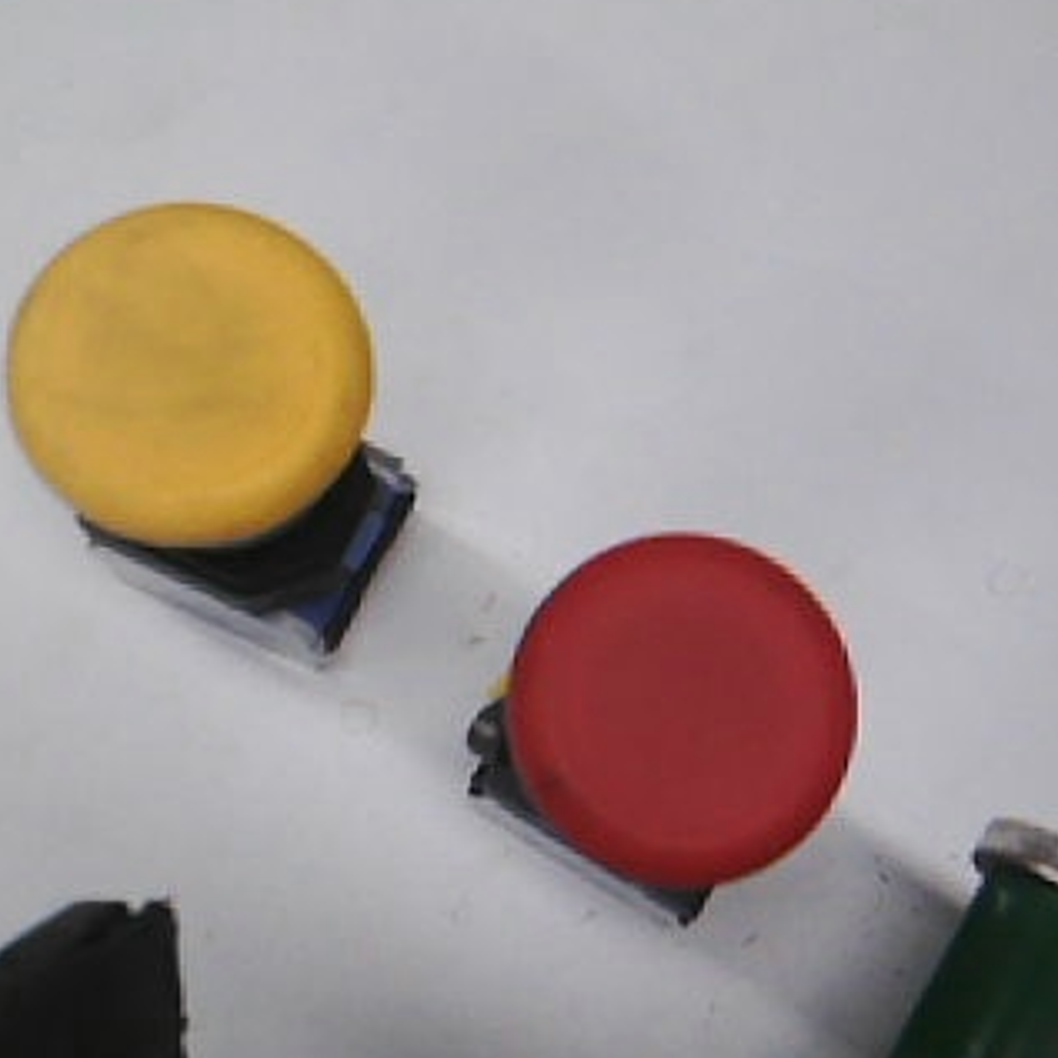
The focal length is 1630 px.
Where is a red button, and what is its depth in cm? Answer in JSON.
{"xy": [682, 695], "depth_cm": 17.7}
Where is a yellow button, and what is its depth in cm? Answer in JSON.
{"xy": [191, 348], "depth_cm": 17.8}
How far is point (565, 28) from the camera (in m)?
0.278
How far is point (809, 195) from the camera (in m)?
0.278
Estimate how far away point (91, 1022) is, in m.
0.095
